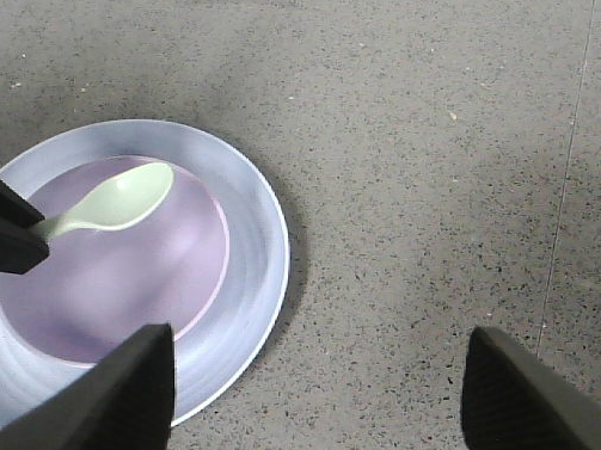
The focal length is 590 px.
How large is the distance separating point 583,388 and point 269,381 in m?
0.190

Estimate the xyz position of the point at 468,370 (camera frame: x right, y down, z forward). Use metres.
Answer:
(0.033, 0.028, 0.115)

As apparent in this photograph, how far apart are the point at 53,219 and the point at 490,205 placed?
285mm

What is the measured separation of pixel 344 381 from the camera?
36.3 cm

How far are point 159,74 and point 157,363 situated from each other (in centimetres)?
42.7

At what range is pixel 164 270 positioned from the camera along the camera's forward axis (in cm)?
38.9

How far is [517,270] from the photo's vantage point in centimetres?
39.5

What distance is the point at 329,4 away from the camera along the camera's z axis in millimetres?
531

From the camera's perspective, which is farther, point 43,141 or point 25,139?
point 25,139

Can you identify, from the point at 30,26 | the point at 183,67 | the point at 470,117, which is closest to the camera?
the point at 470,117

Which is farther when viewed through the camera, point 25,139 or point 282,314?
point 25,139

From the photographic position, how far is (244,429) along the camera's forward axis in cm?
35.2

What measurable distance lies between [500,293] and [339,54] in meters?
0.242

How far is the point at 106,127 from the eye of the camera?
43.7 centimetres

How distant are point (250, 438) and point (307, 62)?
0.302 metres

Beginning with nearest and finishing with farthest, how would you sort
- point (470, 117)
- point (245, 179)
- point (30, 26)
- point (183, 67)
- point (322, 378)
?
1. point (322, 378)
2. point (245, 179)
3. point (470, 117)
4. point (183, 67)
5. point (30, 26)

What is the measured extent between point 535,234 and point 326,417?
0.627 feet

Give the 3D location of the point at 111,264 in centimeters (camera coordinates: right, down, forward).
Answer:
(-12.4, 2.6, 39.7)

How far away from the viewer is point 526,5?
52.2cm

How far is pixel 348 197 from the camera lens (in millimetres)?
428

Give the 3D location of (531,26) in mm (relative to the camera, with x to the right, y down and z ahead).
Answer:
(200, -172, 508)

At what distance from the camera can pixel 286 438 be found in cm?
34.8

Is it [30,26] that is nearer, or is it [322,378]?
[322,378]
